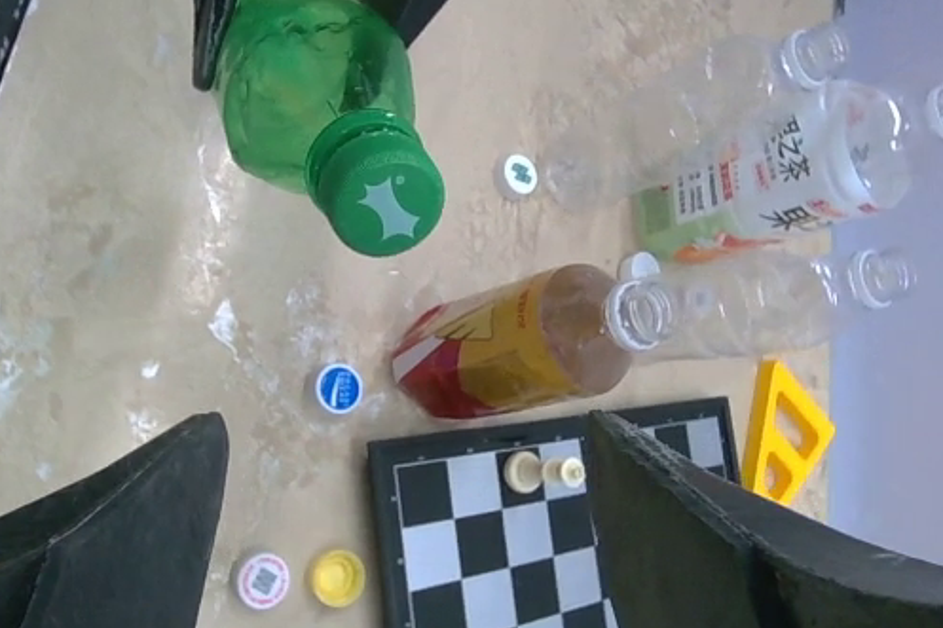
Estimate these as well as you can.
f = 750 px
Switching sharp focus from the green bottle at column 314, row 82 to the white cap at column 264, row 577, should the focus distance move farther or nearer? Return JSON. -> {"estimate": "farther"}
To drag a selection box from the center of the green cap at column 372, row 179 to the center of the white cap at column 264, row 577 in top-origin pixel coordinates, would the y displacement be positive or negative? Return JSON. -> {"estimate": "positive"}
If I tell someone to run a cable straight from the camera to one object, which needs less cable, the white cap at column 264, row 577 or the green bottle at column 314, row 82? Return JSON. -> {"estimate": "the green bottle"}
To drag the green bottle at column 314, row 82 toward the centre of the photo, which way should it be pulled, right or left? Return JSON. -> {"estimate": "right"}
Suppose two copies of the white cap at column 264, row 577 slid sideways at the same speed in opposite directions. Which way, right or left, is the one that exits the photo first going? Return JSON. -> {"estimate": "left"}
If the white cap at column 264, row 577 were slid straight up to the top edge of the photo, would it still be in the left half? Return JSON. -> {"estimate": "yes"}
